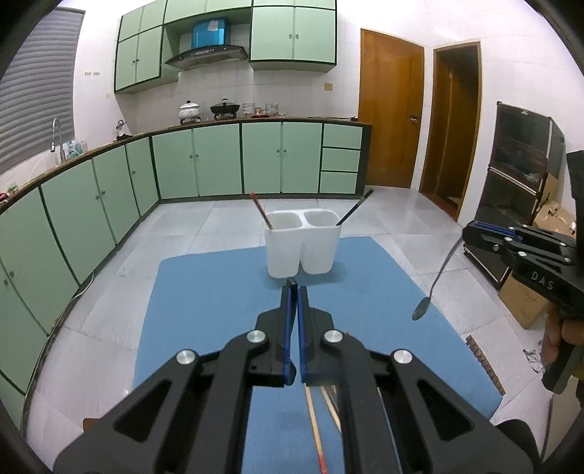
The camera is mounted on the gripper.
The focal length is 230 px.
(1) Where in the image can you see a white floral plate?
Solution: Not in this picture
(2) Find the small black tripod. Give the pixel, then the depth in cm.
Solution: Not in this picture
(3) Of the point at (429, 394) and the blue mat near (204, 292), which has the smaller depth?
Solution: point at (429, 394)
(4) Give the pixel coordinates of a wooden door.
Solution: (391, 124)
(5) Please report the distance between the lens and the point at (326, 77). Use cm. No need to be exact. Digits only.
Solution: 201
